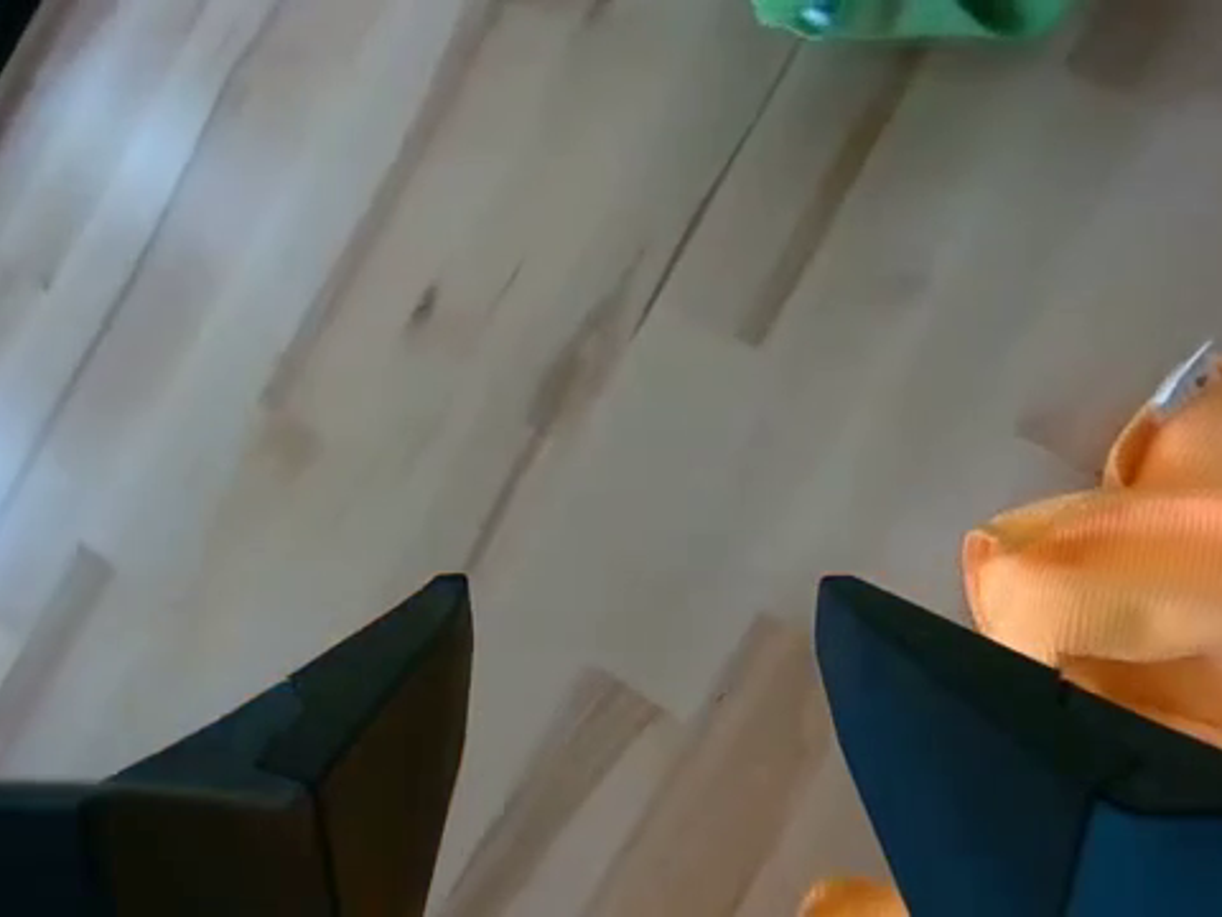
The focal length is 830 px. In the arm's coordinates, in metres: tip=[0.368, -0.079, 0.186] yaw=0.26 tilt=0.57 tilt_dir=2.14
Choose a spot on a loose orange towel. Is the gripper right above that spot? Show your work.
Loose orange towel: pixel (1177, 599)
Going straight down, the gripper lands at: (707, 618)
Error right in the picture ~ 0.128 m
Error up in the picture ~ 0.003 m
Picture right, in the arm's axes = (cos(yaw), sin(yaw)) = (cos(0.26), sin(0.26)) = (0.966, 0.257)
Picture up, in the arm's axes = (-sin(yaw), cos(yaw)) = (-0.257, 0.966)
Move = error right * picture right + error up * picture up = 0.128 * (0.966, 0.257) + 0.003 * (-0.257, 0.966) = (0.123, 0.036) m
Target = tip + move = (0.368, -0.079) + (0.123, 0.036) = (0.491, -0.043) m
Length of the move = sqrt(0.123**2 + 0.036**2) = 0.128 m
Lined up (within 0.02 m)? 0.128 >= 0.02, so no
